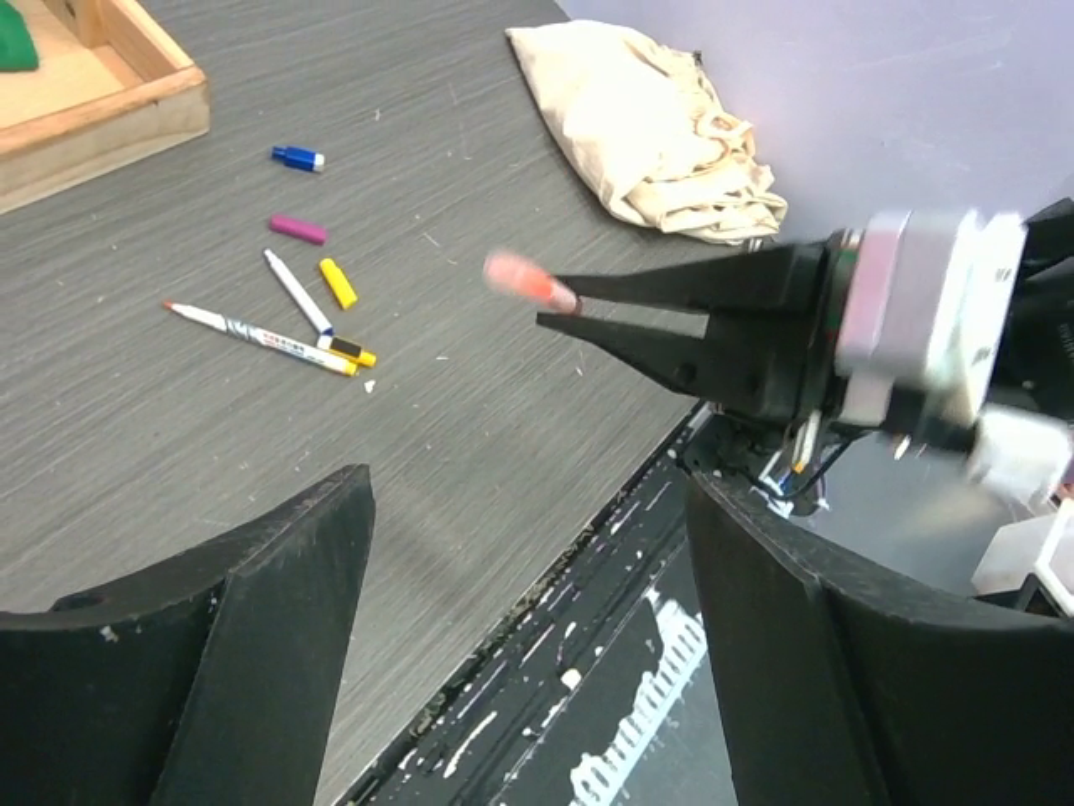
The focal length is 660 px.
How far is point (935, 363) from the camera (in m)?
0.16
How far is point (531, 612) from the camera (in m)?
0.48
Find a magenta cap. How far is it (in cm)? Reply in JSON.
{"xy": [286, 225], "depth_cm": 50.6}
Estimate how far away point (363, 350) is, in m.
0.50
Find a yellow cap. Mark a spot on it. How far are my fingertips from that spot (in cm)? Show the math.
Where the fingertips would meet: pixel (527, 480), depth ≈ 14.9 cm
Yellow cap: pixel (338, 281), depth ≈ 50.5 cm
Forward = object depth − fingertip depth = 50.5 − 14.9 = 35.6 cm
Right of the fingertips ≈ -15.1 cm
Down from the fingertips ≈ -11.3 cm
Total distance = √(forward² + right² + down²) = √(35.6² + (-15.1)² + (-11.3)²) = 40.3 cm
